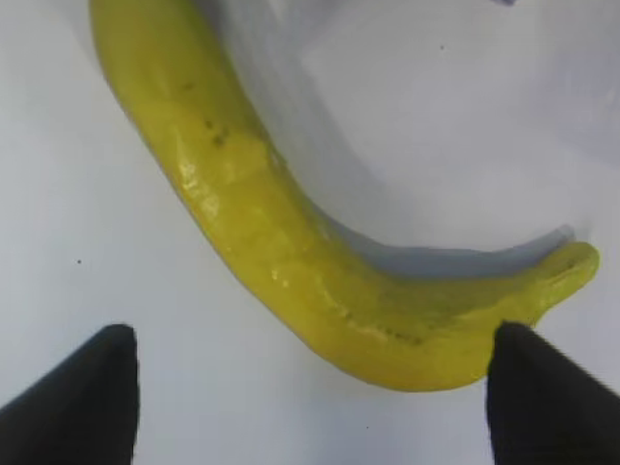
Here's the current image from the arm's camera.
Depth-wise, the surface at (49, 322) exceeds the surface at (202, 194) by 53 mm.
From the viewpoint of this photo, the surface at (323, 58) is 202 mm away.
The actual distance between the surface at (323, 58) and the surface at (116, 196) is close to 81 mm.
